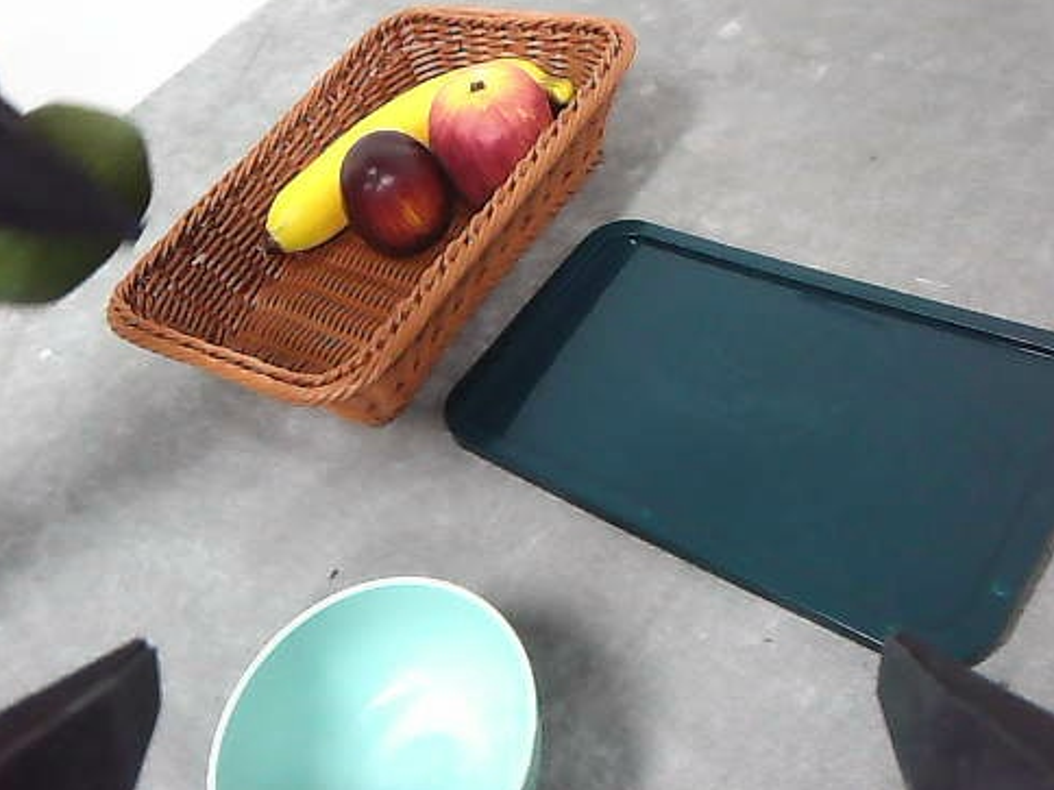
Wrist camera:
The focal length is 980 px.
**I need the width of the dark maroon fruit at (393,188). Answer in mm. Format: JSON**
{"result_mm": 66}

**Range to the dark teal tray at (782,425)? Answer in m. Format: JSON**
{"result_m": 0.428}

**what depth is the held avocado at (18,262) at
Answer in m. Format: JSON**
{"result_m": 0.352}

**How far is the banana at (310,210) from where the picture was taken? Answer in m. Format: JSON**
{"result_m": 0.560}

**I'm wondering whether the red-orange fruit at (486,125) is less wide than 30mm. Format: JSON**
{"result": false}

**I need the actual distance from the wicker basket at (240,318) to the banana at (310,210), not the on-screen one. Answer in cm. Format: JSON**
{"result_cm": 7.6}

